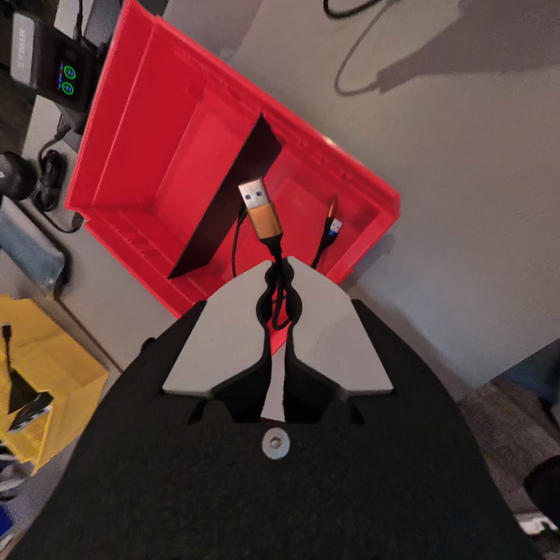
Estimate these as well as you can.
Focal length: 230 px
Camera-to-large red plastic bin at column 145, row 145 range in centimetres?
=> 28.6
Is point column 23, row 336 further back in the scene than the grey table at column 454, row 181?
=> Yes.
If I'm looking through this camera, how far away is the black divider panel at column 230, row 197 in centimetres?
=> 25.9
So which is further, point column 215, row 324 or the yellow bin at column 54, row 372?
=> yellow bin at column 54, row 372
